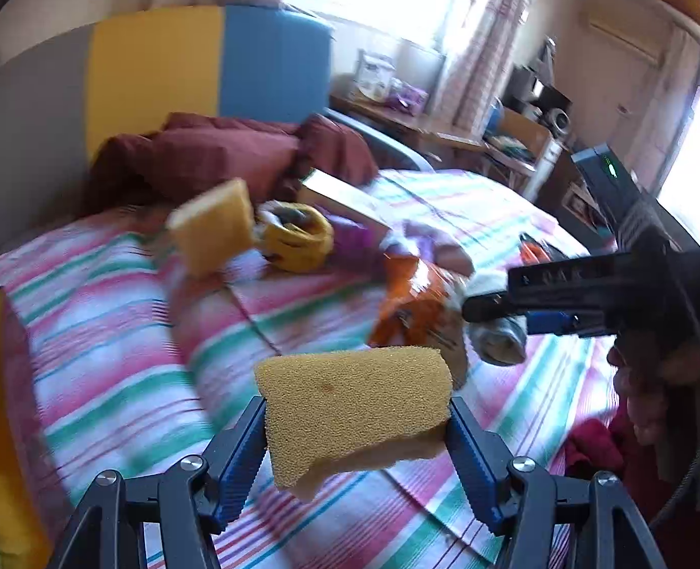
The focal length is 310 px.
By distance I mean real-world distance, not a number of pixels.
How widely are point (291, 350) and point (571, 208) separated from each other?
9.529 ft

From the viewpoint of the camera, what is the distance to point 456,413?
99 mm

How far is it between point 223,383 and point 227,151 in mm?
253

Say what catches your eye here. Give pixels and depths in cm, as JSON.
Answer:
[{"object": "striped tablecloth", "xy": [110, 329], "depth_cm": 19.2}, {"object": "yellow sponge", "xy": [356, 405], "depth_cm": 10.8}]

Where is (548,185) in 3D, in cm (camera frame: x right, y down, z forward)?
(174.2, -93.3, 227.8)

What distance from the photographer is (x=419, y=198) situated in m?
0.519

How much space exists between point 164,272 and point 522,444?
353mm

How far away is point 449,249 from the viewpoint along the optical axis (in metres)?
0.332

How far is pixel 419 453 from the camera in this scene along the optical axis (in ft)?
0.346

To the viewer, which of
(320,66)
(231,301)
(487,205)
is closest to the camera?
(231,301)

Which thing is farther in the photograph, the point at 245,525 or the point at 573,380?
the point at 573,380

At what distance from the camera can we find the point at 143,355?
0.614ft

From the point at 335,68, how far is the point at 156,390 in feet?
4.418

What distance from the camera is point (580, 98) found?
5.951ft

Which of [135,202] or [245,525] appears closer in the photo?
[245,525]

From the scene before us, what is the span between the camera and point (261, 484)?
0.487 feet

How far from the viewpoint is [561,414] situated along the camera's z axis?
23.0cm

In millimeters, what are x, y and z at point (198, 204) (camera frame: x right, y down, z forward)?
(-127, -70, 236)
